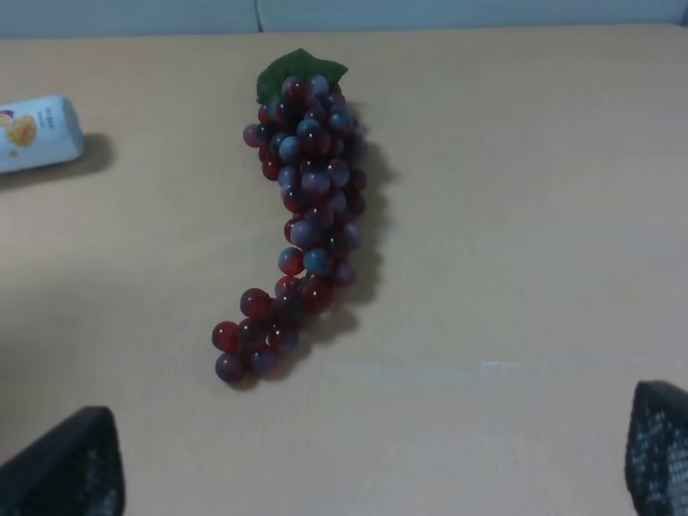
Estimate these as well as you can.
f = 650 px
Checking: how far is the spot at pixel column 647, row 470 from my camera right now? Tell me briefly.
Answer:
The range from the camera to the spot at pixel column 647, row 470 is 5 in.
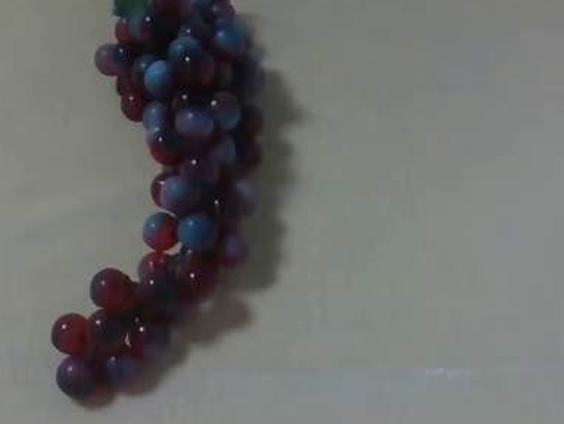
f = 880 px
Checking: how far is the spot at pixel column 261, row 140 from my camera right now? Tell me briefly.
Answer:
The range from the camera to the spot at pixel column 261, row 140 is 20 in.
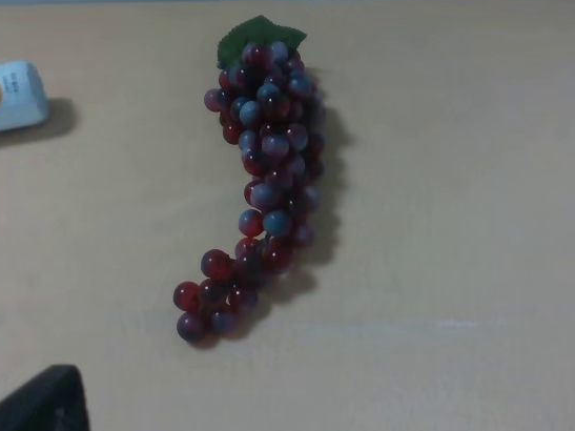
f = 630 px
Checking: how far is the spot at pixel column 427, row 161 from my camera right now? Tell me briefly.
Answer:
The range from the camera to the spot at pixel column 427, row 161 is 19 in.
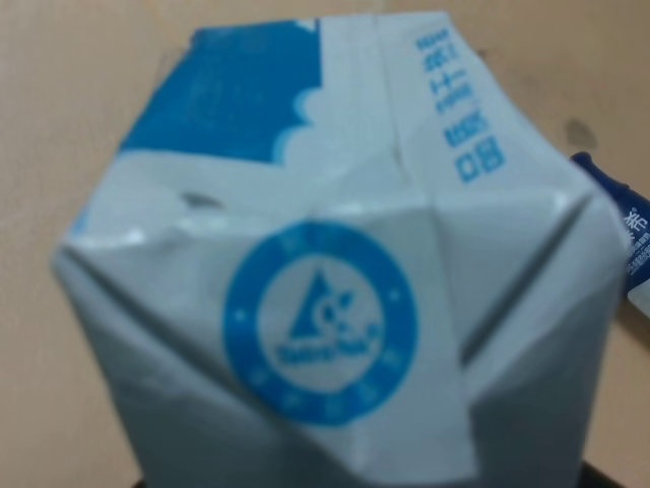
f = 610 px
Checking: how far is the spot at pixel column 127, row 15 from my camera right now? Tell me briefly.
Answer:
The range from the camera to the spot at pixel column 127, row 15 is 13 in.
